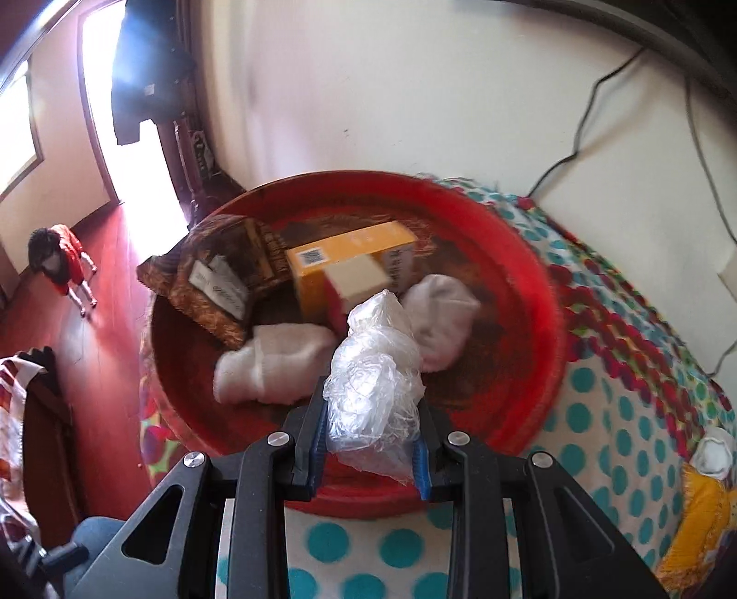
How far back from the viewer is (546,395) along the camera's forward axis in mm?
137

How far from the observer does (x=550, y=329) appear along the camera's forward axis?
7.07 inches

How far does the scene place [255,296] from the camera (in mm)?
193

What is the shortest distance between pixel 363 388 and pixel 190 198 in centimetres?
210.5

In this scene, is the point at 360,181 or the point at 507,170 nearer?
the point at 360,181

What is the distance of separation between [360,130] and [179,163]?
1619 millimetres

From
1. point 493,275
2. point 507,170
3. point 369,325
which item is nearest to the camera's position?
point 369,325

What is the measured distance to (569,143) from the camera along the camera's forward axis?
250 millimetres

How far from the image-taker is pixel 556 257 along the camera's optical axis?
285 mm

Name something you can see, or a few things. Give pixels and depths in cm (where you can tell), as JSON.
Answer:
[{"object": "brown packet", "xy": [221, 277], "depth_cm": 15.8}, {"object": "red tray", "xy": [530, 286], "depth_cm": 22.0}, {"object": "yellow packet", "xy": [696, 512]}, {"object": "crumpled clear plastic bag", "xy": [373, 383]}, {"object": "orange box", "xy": [350, 258], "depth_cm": 16.3}, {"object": "white wad", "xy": [714, 454]}]

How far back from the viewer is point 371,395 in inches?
3.49

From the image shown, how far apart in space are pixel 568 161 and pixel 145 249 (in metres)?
1.83

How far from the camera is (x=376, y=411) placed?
85 mm

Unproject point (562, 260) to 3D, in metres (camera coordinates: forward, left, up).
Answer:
(0.281, -0.235, 0.064)

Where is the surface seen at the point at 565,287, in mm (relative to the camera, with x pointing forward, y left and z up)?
(250, -212, 27)

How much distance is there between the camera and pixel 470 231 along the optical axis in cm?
28.3

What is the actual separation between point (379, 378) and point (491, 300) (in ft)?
0.58

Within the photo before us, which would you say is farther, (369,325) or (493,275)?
(493,275)
